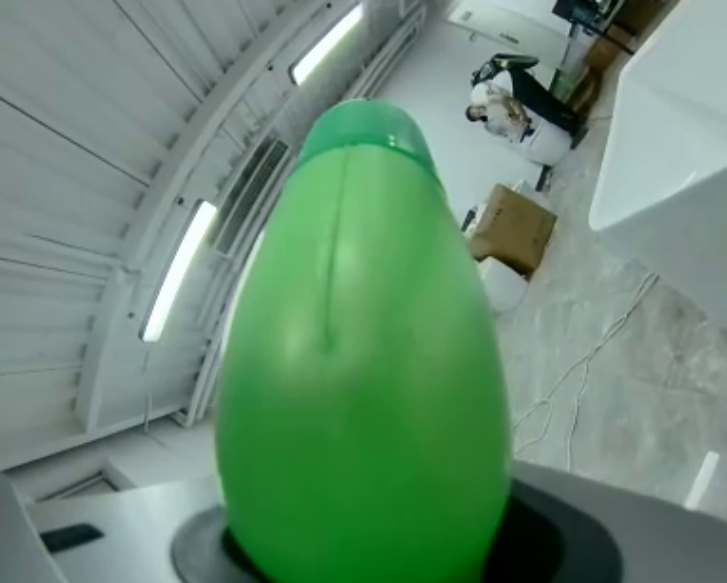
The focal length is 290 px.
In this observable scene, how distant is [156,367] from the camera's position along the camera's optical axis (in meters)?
2.685

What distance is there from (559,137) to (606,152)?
2.855 m

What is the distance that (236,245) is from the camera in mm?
2825

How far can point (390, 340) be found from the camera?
0.194 ft

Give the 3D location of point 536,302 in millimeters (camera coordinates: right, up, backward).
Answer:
(1362, -76, -2033)

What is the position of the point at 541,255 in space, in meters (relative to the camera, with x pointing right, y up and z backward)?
(1.594, 0.348, -2.298)

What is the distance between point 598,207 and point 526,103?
2912 mm

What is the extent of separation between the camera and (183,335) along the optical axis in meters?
2.949

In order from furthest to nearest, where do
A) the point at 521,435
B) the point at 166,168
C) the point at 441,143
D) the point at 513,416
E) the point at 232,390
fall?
1. the point at 441,143
2. the point at 166,168
3. the point at 513,416
4. the point at 521,435
5. the point at 232,390

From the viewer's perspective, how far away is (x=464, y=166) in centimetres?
335.9

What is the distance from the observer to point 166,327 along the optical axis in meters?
2.645

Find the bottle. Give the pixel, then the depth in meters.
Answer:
[361, 378], 0.056 meters

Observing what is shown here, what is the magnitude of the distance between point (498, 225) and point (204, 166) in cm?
262.7

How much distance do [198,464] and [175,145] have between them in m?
2.825

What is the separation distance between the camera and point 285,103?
2.495m

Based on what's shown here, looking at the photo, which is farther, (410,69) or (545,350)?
(410,69)

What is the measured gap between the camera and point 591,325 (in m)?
1.214
